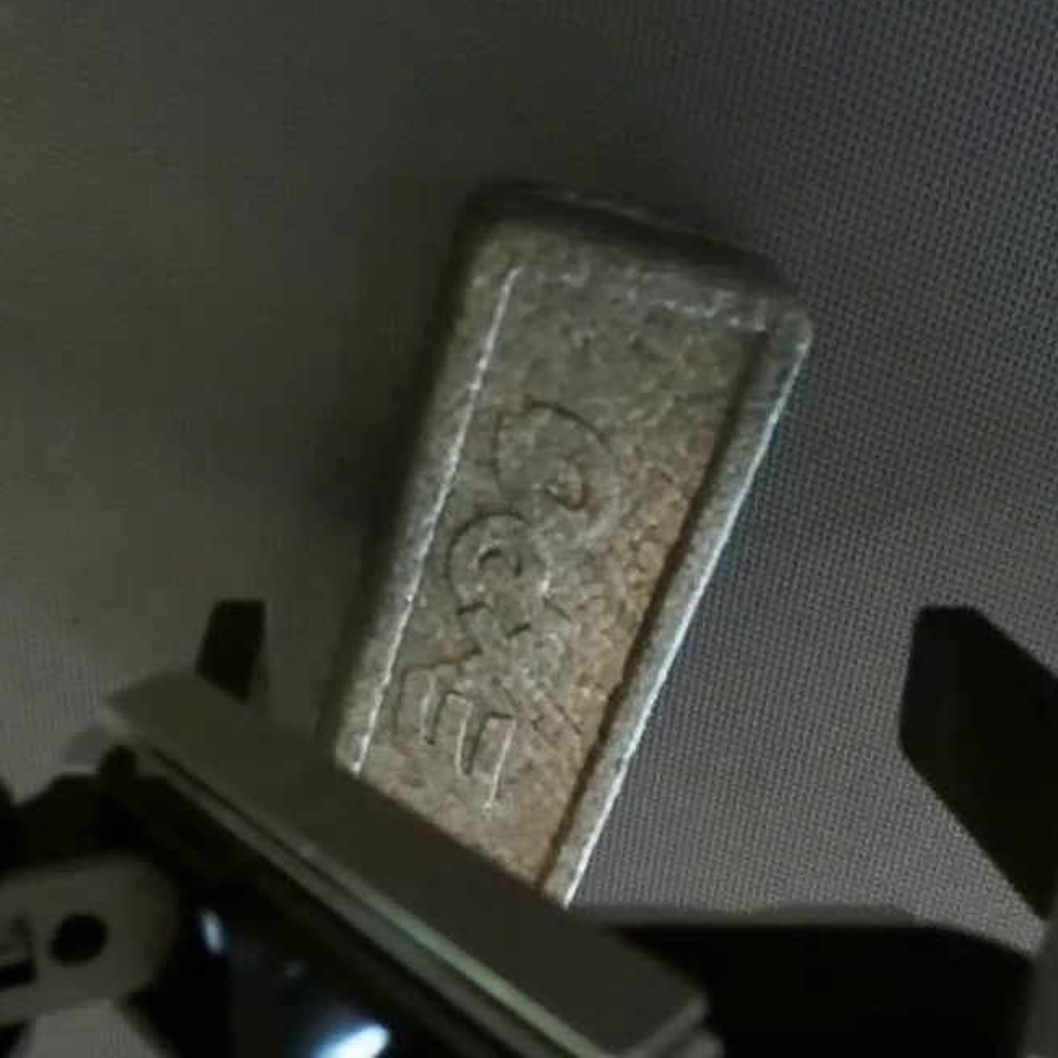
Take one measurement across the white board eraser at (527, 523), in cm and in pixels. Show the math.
Real size ≈ 4.9 cm
Edges: (407, 471), (702, 598)
Size in the image = √((702 - 407)² + (598 - 471)²) = 321 px
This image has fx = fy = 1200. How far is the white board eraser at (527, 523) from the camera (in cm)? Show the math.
Distance = focal length · real size / size in the image = 1200 · 4.9 / 321 = 18.3 cm
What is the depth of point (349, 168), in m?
0.186
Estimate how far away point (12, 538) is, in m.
0.221
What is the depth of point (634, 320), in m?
0.164
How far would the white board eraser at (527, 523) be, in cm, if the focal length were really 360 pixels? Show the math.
Distance = focal length · real size / size in the image = 360 · 4.9 / 321 = 5.5 cm
